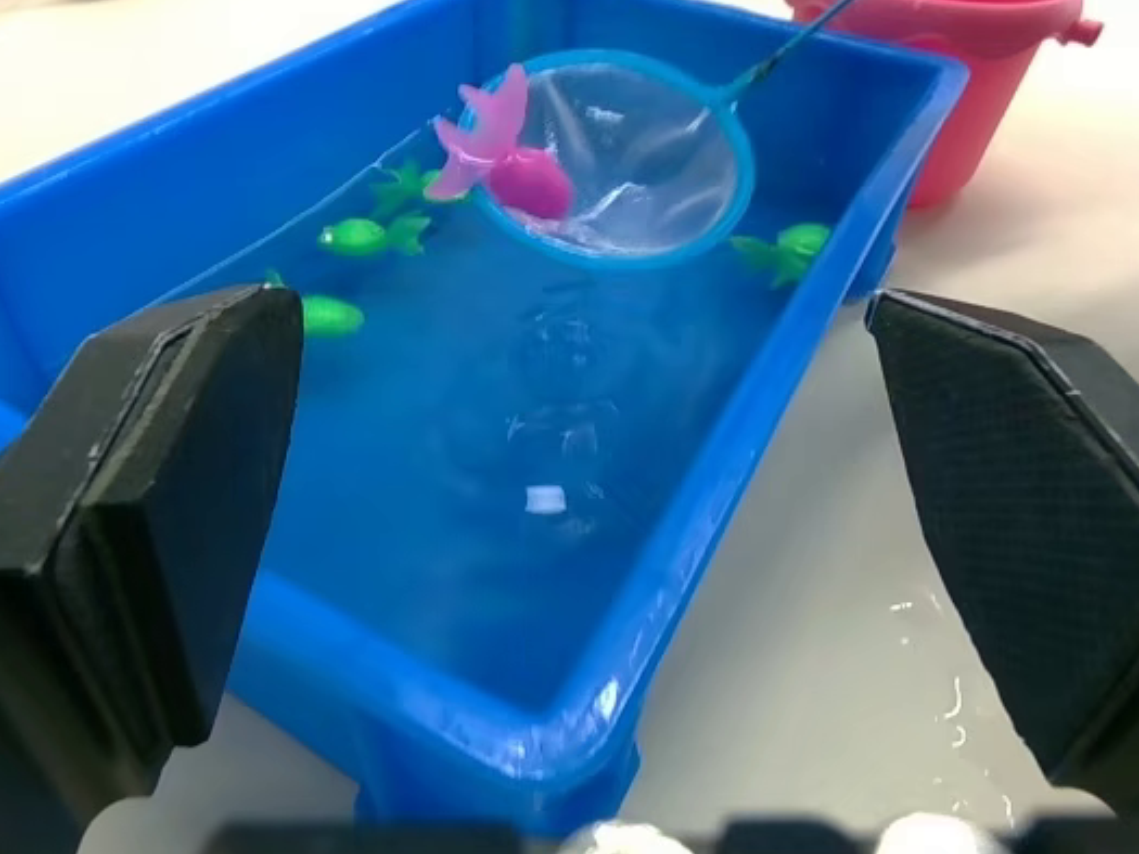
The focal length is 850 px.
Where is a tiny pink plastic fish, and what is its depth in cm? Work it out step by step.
Pixel: (526, 176)
Edges: (499, 200), (515, 66)
Apparent size = sqrt((515 - 499)**2 + (200 - 66)**2) = 135 px
True size ~ 3.8 cm
Distance = focal length * true size / apparent size = 850 * 3.8 / 135 = 23.9 cm
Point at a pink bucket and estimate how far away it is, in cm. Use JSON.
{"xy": [983, 11], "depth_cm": 27.5}
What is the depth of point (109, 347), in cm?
7.0
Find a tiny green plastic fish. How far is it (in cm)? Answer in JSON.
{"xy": [328, 317], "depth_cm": 25.9}
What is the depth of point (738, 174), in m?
0.230
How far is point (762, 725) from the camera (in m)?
0.183
